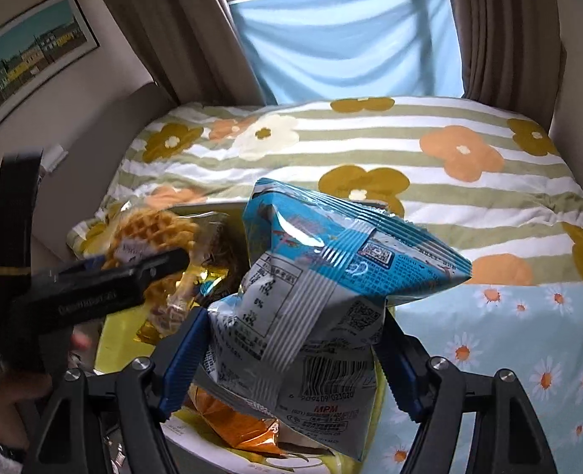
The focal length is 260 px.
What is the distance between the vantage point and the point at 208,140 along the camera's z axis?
1.123 m

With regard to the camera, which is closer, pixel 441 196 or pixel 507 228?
pixel 507 228

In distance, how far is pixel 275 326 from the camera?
0.086 m

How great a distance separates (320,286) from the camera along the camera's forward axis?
8.7 centimetres

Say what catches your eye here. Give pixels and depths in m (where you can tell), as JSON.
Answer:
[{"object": "shiny orange packet", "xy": [241, 424], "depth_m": 0.183}, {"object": "puffy blue-and-silver snack bag", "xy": [329, 286], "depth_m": 0.086}, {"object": "waffles", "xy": [152, 231]}]

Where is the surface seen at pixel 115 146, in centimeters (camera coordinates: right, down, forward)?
(-93.3, -49.3, 108.4)

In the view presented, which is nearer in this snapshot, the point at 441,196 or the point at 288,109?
the point at 441,196

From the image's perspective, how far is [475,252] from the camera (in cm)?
49.7

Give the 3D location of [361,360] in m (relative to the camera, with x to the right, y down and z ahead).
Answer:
(0.027, 0.047, 0.089)

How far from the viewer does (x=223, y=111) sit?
1.321 meters

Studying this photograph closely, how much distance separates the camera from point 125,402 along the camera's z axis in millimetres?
50

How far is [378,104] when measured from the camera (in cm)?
96.9

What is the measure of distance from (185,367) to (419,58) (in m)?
1.574

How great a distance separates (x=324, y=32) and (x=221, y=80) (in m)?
0.688

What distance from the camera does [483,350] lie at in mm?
237

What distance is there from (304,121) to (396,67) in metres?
0.693

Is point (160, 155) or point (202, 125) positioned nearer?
point (160, 155)

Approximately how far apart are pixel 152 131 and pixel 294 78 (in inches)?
34.65
